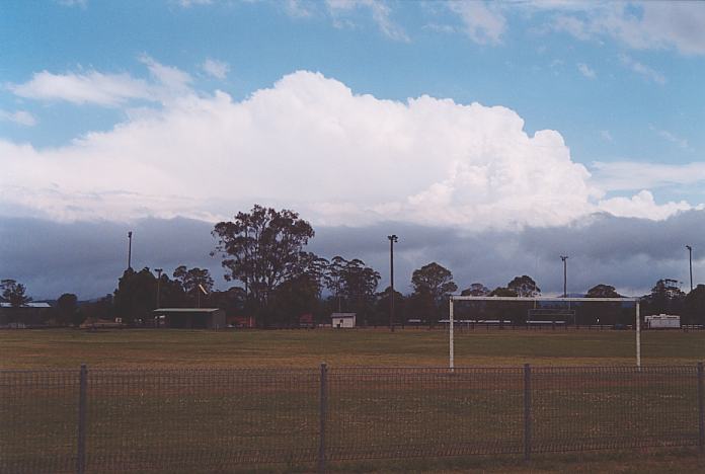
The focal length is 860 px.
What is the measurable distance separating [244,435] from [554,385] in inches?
436

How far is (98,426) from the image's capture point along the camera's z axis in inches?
542

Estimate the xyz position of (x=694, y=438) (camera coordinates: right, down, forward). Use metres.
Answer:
(5.28, 3.11, 13.28)

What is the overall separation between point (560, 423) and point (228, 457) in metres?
6.05

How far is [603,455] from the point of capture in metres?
12.2

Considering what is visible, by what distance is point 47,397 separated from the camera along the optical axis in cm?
1614

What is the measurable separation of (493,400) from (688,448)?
5.56 metres

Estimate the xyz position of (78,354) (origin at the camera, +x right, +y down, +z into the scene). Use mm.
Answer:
(-13208, 5688, 41438)

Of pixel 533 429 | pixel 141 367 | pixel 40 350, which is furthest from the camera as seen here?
pixel 40 350

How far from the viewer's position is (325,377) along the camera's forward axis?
11.0 metres

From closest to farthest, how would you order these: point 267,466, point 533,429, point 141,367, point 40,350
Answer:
point 267,466, point 533,429, point 141,367, point 40,350

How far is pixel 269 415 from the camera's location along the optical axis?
49.4ft

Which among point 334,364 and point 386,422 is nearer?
point 386,422

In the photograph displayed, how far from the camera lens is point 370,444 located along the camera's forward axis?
12.4 metres

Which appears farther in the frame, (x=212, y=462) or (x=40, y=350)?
(x=40, y=350)

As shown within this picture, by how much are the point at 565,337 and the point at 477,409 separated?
61232 mm

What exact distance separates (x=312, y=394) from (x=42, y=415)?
566cm

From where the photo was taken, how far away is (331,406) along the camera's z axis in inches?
672

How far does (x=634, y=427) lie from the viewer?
46.9 feet

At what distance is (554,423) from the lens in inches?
577

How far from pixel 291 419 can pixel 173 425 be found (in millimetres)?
2140

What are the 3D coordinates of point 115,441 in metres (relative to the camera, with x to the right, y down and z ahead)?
(-3.42, 2.95, 12.45)

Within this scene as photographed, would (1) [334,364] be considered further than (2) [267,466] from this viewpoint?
Yes
